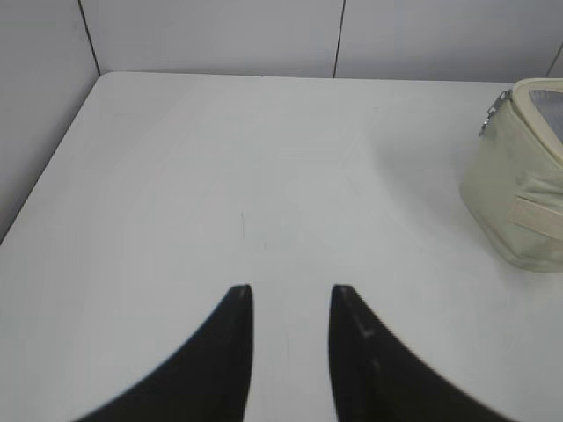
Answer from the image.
How far do I shift left or right to line up with the bag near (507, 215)? (in inches)
Right 8.3 inches

depth from camera for the bag
(in inches)
Approximately 16.5 inches

